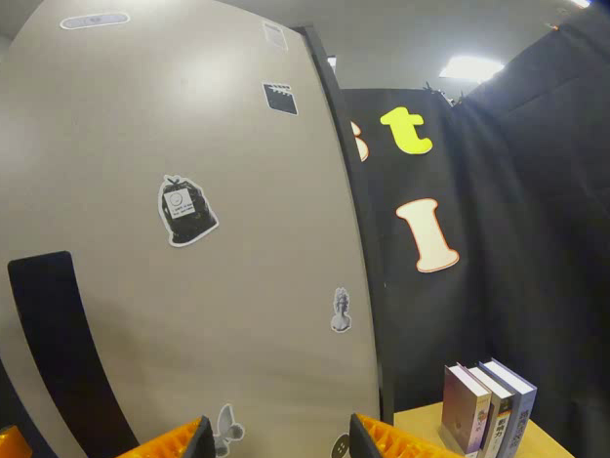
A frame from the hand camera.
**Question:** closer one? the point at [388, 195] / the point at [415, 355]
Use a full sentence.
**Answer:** Checking the point at [388, 195] against the point at [415, 355], the one with less depth is the point at [415, 355].

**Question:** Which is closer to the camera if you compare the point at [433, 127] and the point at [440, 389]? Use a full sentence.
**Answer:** From the camera's viewpoint, the closer of the point at [433, 127] and the point at [440, 389] is the point at [440, 389].

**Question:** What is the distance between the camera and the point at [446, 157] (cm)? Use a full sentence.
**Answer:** From the lens, the point at [446, 157] is about 116.3 centimetres away.

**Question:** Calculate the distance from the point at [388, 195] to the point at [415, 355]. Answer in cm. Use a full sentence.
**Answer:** Between the point at [388, 195] and the point at [415, 355], the distance is 63.9 centimetres.

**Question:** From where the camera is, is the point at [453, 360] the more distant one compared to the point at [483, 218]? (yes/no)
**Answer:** no

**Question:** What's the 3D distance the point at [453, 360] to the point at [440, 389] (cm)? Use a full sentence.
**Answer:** Between the point at [453, 360] and the point at [440, 389], the distance is 11.8 centimetres.

